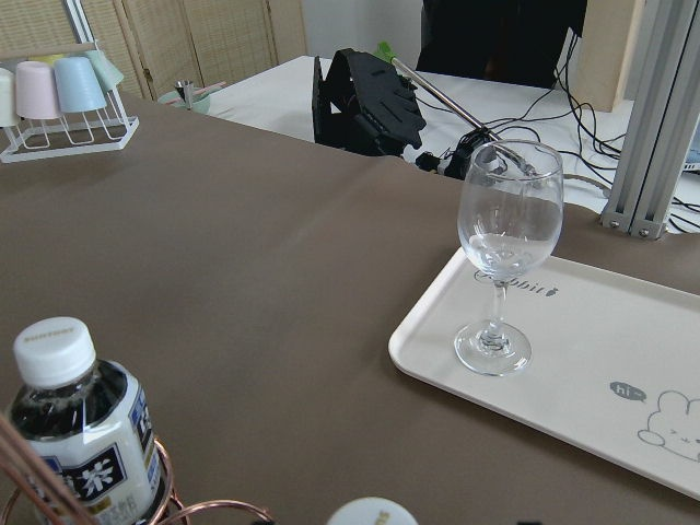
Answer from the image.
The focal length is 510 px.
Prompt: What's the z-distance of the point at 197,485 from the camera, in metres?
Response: 0.396 metres

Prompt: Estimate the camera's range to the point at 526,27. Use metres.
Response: 1.379 metres

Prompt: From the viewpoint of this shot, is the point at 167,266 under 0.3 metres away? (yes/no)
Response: no

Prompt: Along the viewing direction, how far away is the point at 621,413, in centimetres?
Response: 41.3 centimetres

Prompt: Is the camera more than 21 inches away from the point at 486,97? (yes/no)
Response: yes

